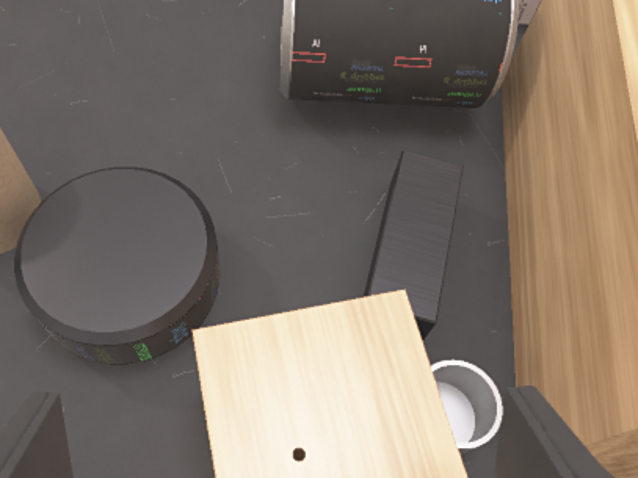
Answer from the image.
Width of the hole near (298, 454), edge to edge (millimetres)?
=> 4 millimeters
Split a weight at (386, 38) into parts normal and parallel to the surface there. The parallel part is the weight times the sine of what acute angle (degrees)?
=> 53 deg
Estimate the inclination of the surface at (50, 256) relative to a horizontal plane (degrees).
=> 0 deg
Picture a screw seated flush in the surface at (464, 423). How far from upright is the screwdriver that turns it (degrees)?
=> 1 deg
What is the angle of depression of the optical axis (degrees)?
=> 62 deg
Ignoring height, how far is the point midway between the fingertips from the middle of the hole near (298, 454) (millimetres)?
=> 7 millimeters
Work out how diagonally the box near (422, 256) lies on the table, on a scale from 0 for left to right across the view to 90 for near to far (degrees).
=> 76 deg
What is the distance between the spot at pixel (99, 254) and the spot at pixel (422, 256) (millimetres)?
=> 138 millimeters
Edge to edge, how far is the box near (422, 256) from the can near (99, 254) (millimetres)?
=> 66 millimeters
